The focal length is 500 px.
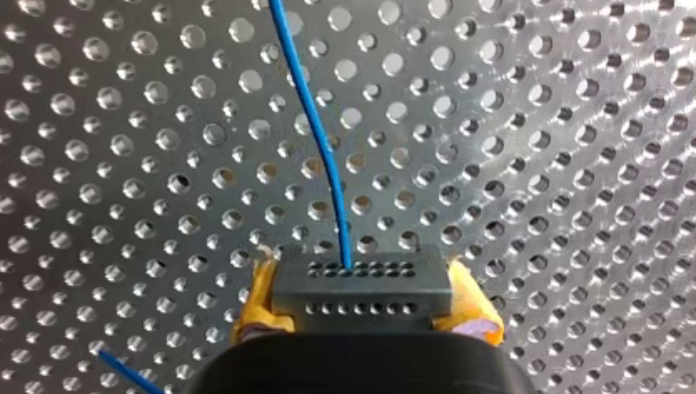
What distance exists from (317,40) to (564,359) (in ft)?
0.66

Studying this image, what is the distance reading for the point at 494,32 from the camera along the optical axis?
20.7 cm

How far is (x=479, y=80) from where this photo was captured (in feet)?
0.70

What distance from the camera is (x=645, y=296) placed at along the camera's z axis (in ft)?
0.81

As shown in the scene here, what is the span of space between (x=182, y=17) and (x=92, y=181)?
0.08 metres

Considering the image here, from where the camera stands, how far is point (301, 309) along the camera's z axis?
0.12m

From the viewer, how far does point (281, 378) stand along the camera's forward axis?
0.08 meters

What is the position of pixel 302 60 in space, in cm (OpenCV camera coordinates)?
(-1.9, -5.6, 21.0)

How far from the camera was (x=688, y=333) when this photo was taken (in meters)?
0.26

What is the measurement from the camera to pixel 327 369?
0.08m

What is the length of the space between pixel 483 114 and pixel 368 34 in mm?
60

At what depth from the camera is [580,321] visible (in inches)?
9.91

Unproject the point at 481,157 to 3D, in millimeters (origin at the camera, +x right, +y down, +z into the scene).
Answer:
(59, -17, 224)

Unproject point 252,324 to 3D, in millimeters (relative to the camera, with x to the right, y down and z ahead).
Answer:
(-21, 29, 113)

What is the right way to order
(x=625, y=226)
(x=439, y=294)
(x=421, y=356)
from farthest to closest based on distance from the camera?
(x=625, y=226) → (x=439, y=294) → (x=421, y=356)

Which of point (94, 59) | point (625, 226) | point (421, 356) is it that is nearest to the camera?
point (421, 356)

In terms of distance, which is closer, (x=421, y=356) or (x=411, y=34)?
(x=421, y=356)

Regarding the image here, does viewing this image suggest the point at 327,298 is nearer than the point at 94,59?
Yes

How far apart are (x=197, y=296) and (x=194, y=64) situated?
11.0 centimetres

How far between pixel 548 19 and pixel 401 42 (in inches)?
2.35

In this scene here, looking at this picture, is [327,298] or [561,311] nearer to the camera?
[327,298]

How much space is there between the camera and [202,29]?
206 millimetres
